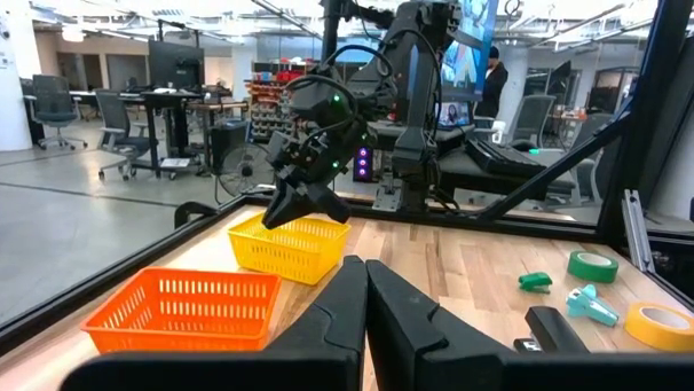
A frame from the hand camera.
**Question:** In the camera view, which horizontal direction from the gripper is the orange basket at 179,310 in?
**Answer:** left

**Question:** Is the yellow basket at 296,251 located at a straight-line distance greater than 90 centimeters from the gripper's fingertips? Yes or no?
**Answer:** no

**Question:** In the image, which vertical direction moves the gripper toward the orange basket at 179,310?
**Answer:** down

**Question:** Looking at this image, if the gripper moves 50 centimeters forward, will the fingertips travel beyond the orange basket at 179,310? Yes or no?
**Answer:** yes

